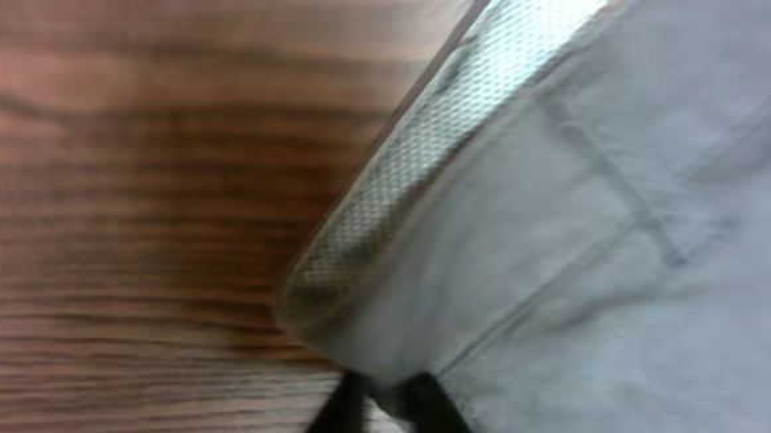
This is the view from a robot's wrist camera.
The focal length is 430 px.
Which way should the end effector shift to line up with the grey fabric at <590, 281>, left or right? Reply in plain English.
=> It's right for the grey fabric at <590, 281>.
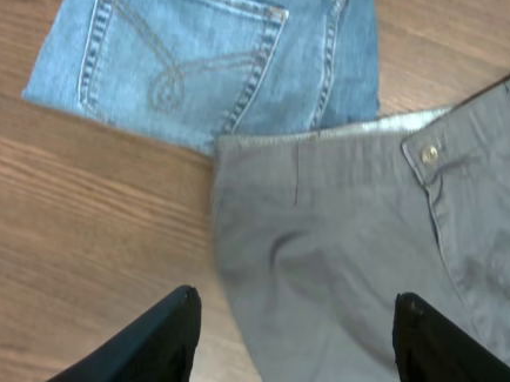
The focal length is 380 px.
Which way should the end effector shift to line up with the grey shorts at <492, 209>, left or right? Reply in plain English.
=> It's right for the grey shorts at <492, 209>.
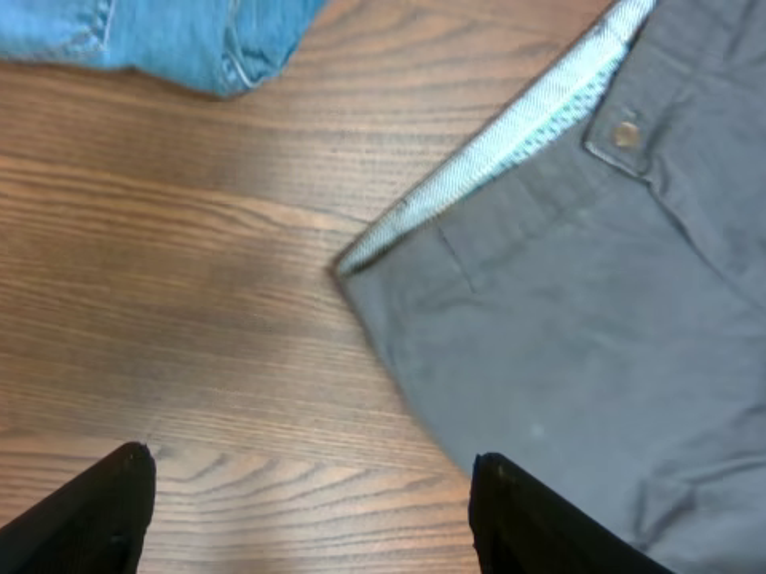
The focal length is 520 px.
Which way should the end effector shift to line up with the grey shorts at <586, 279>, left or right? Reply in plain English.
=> It's right for the grey shorts at <586, 279>.
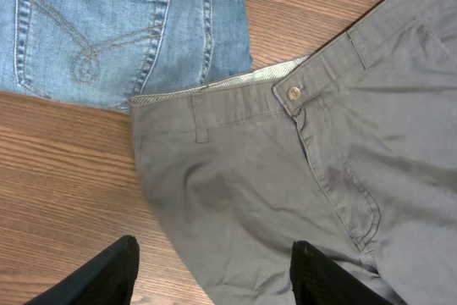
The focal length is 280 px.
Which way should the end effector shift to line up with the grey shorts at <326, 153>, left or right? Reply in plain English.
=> It's right for the grey shorts at <326, 153>.
